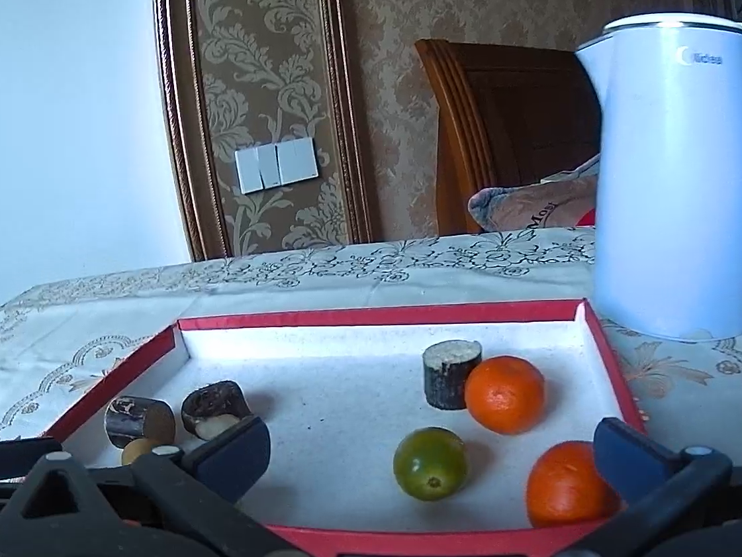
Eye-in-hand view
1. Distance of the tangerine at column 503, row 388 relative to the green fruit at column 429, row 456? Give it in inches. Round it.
2 inches
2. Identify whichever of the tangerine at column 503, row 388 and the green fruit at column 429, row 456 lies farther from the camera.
the tangerine
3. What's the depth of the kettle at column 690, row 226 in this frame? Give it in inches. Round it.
12 inches
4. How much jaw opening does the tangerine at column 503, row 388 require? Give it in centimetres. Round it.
4 centimetres
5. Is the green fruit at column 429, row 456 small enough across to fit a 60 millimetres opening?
yes
